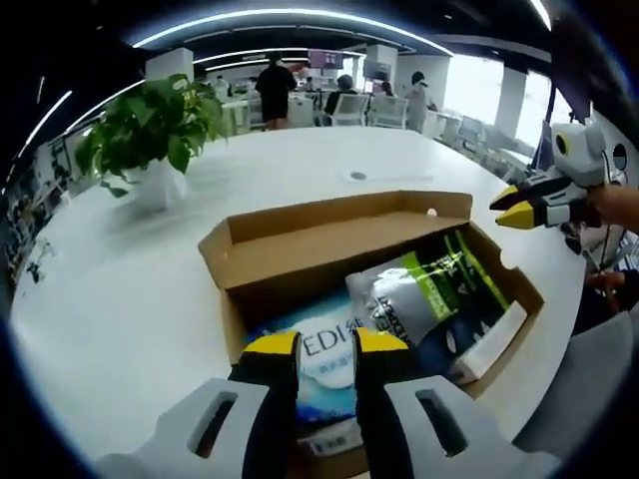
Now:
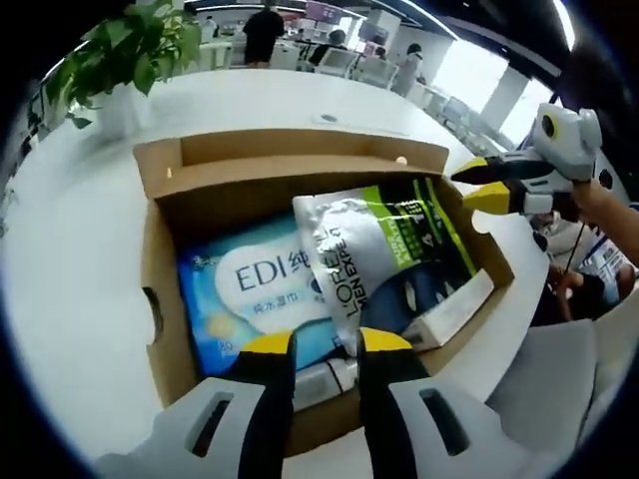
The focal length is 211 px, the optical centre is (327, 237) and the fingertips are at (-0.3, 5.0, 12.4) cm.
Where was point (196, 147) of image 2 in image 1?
[242, 225]
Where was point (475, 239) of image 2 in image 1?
[505, 275]
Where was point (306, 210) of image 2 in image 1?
[357, 286]
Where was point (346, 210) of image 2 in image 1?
[390, 278]
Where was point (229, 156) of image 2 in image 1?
[275, 231]
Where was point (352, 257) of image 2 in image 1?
[399, 319]
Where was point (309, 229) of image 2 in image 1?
[361, 301]
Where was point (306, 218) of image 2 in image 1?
[358, 293]
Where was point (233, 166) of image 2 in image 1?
[282, 241]
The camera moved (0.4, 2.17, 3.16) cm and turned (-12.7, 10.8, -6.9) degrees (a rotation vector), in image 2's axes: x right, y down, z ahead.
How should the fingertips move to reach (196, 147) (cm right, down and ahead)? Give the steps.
Match in image 1: (242, 225)
Lens distortion: too large to triangulate
Depth by eye ≈ 21.2 cm
Right of the camera ≈ -16.7 cm
Down from the camera ≈ -11.5 cm
Offset = (right, down, depth) - fingertips = (-16.7, -11.5, 21.2) - (-0.3, 5.0, 12.4) = (-16.4, -16.5, 8.8) cm
Would closing now pinch that exact spot? no
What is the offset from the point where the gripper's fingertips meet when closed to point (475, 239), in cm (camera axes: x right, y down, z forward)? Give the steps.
Match in image 1: (505, 275)
Lens distortion: too large to triangulate
Depth by eye ≈ 19.6 cm
Right of the camera ≈ 16.7 cm
Down from the camera ≈ 0.1 cm
Offset = (right, down, depth) - fingertips = (16.7, 0.1, 19.6) - (-0.3, 5.0, 12.4) = (17.0, -4.9, 7.2) cm
Would closing now pinch that exact spot? no
